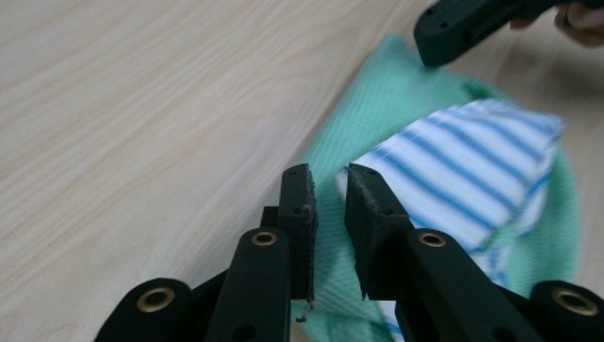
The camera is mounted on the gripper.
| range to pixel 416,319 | 7 cm |
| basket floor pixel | not visible |
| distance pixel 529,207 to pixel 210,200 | 15 cm |
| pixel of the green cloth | 371,107 |
